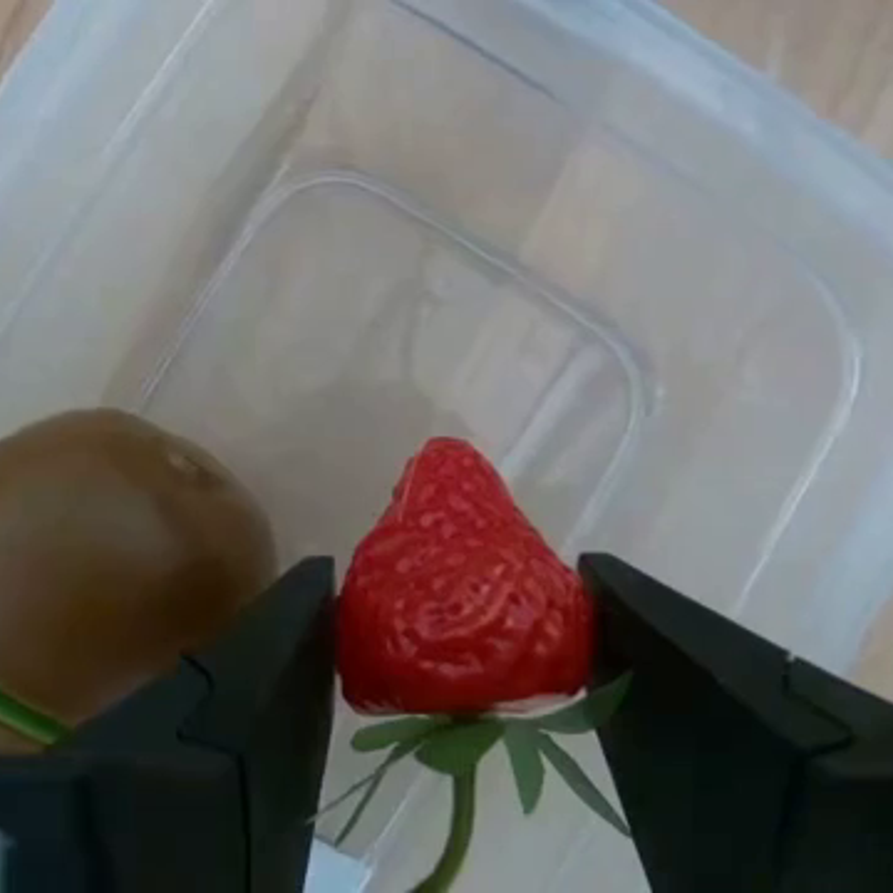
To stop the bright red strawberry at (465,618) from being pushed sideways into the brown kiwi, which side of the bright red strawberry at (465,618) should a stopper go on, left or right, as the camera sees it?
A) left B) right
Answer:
A
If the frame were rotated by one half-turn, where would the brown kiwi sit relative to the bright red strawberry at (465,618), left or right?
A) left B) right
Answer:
B
